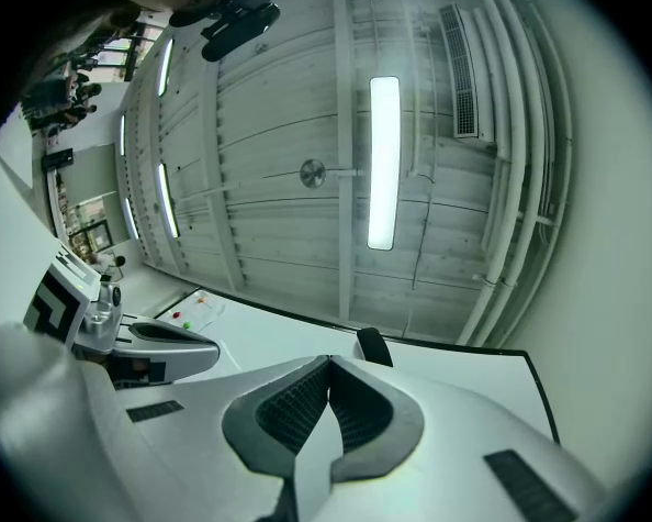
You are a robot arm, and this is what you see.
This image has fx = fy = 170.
1. checking depth order, the eraser located at (373, 345) or the point at (231, 196) nearer the camera?
the eraser located at (373, 345)
2. How much deeper does the point at (355, 266) sit in the image than the point at (413, 219) (metres)?
0.39 m
3. How much is the distance from the point at (355, 266) to the eraser located at (373, 345) (metres)?
1.38 m
4. how far away is the point at (344, 319) from the point at (413, 219)
Answer in metres.
1.23 m
5. What's the 3D distance the point at (231, 196) to the point at (326, 317) (metres)?
1.94 m
6. Which has the lower depth value, the point at (326, 317) or the point at (279, 333)?
the point at (279, 333)
